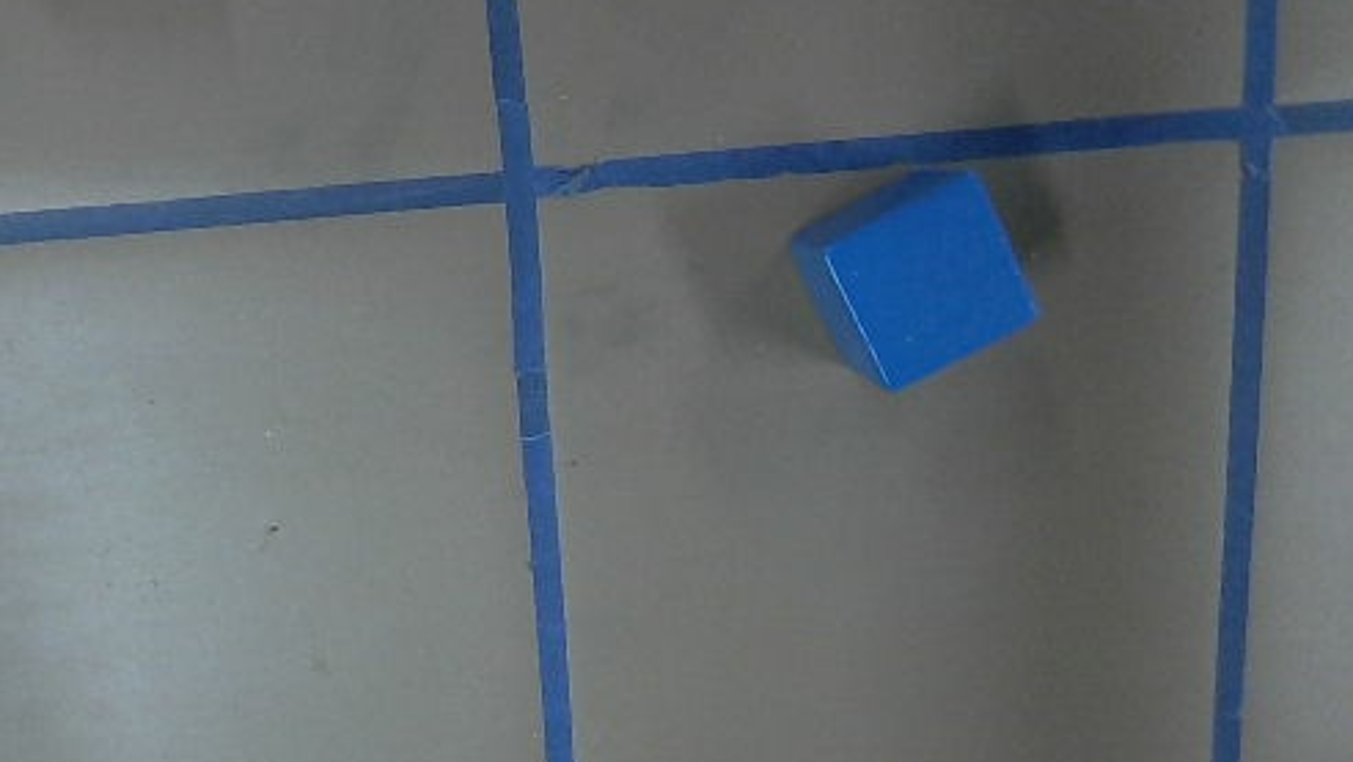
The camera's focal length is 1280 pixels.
the blue block width (real) = 5.9cm
